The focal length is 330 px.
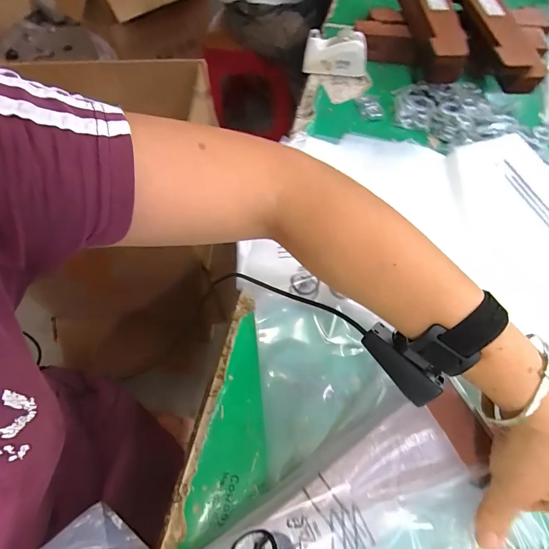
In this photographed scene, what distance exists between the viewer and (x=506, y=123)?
0.52 m

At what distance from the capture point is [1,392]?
18.6 cm

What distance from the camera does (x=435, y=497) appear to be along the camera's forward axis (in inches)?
9.61

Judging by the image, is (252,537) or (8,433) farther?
(252,537)

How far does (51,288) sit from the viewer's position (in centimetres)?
66.2

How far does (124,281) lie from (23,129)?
0.52 meters

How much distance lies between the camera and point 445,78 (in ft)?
1.85

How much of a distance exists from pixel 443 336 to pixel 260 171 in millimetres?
163

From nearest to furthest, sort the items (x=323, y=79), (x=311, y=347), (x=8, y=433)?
(x=8, y=433), (x=311, y=347), (x=323, y=79)

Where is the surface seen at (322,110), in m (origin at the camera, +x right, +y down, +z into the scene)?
(0.085, -0.291, 0.581)

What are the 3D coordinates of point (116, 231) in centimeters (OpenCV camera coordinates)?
(-9.8, -2.6, 20.3)

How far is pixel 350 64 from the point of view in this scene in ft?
2.08

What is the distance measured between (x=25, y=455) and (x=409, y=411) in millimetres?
285

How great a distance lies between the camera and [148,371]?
85.8 cm

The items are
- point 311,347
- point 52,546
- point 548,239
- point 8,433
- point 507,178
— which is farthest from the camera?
point 507,178

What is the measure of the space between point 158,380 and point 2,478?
0.72 m

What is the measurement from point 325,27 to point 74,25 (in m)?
1.86

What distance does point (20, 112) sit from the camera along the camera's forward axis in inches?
6.04

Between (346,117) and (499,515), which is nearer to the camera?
(499,515)

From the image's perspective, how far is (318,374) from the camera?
34.7 cm

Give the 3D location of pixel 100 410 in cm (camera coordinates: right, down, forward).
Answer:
(-21.7, 17.0, 40.8)

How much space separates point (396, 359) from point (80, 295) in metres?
0.65

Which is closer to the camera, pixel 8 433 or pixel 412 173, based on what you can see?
pixel 8 433
